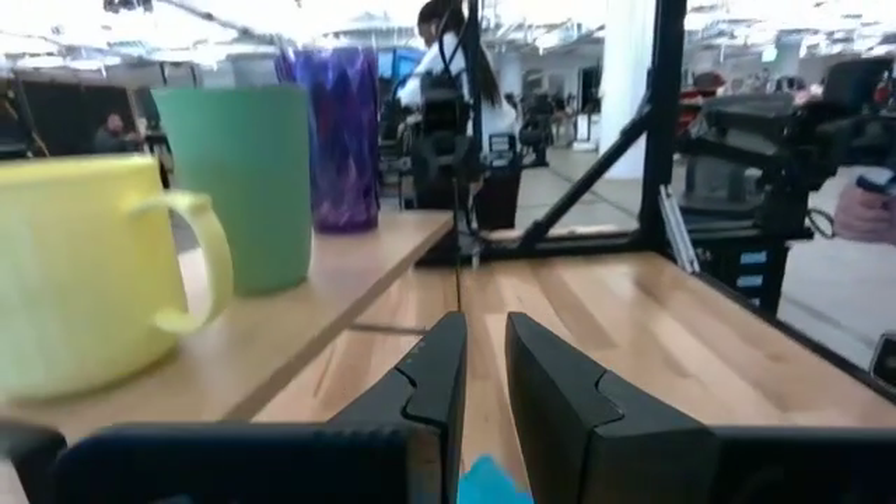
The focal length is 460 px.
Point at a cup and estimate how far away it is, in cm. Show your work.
Pixel: (240, 184)
Edges: (231, 88), (236, 292)
Span in pixels = √((236 - 231)² + (292 - 88)²) = 204 px
Physical span ≈ 11.8 cm
Distance = focal length × physical span / span in pixels = 460 × 11.8 / 204 = 26.6 cm
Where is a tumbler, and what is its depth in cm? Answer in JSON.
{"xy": [333, 133], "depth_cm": 37.8}
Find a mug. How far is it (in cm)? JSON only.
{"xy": [84, 273], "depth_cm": 17.0}
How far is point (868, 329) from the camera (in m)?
2.173
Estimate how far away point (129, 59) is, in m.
4.643
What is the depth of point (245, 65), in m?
4.896
